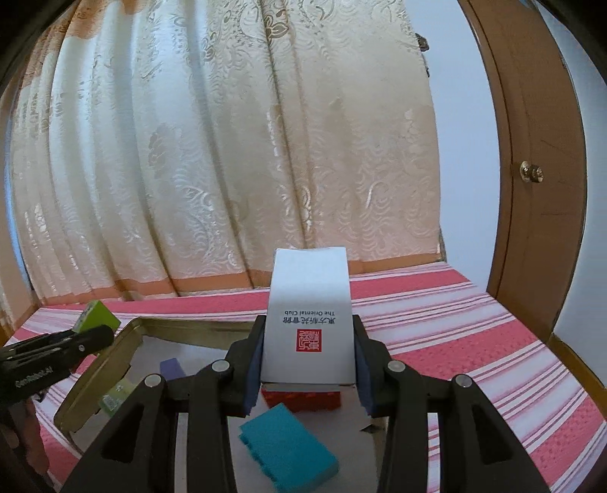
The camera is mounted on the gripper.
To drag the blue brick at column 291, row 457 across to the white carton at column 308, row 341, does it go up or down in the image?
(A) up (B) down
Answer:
A
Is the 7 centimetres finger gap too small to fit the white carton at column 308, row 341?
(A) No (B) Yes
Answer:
A
